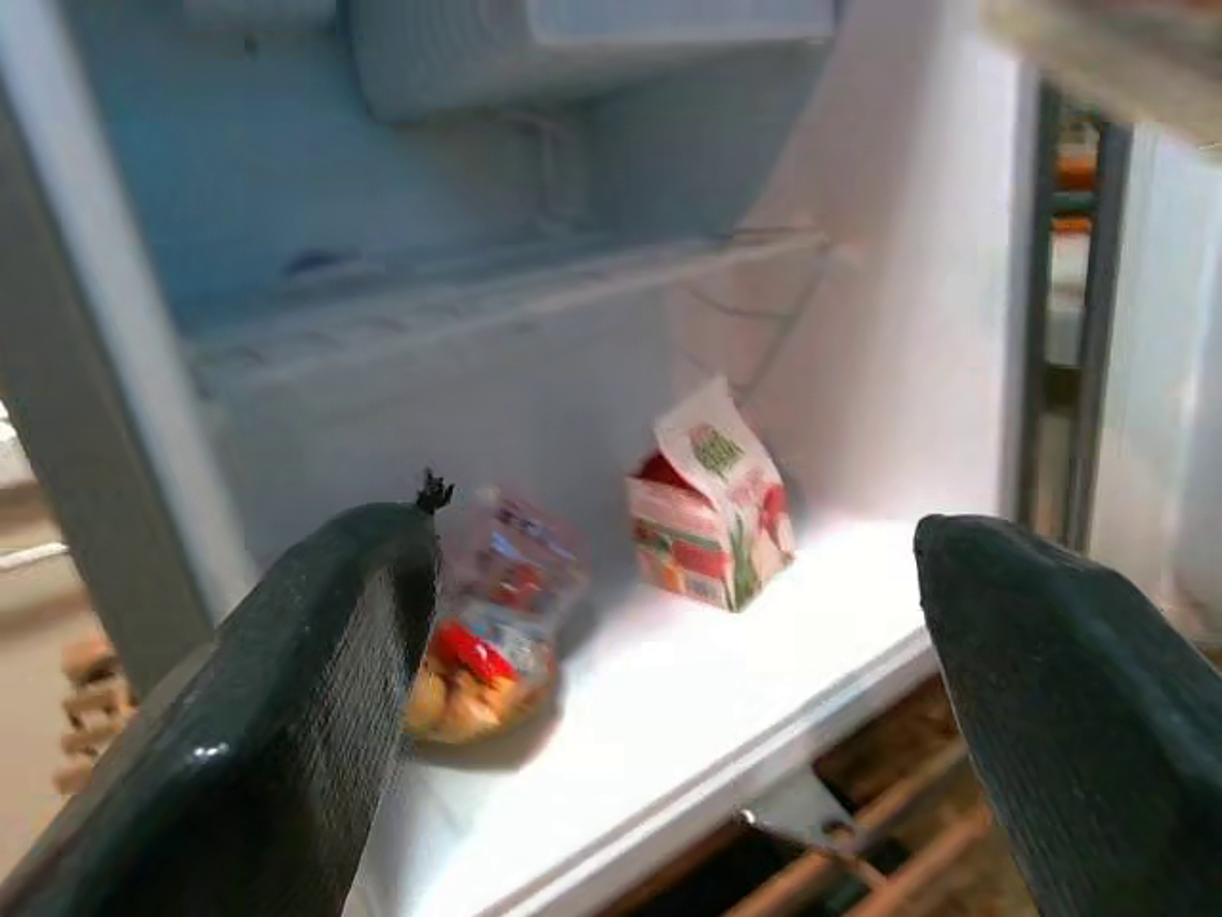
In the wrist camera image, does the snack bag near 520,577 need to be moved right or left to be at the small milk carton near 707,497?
right
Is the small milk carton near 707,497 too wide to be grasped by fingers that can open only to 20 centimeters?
no
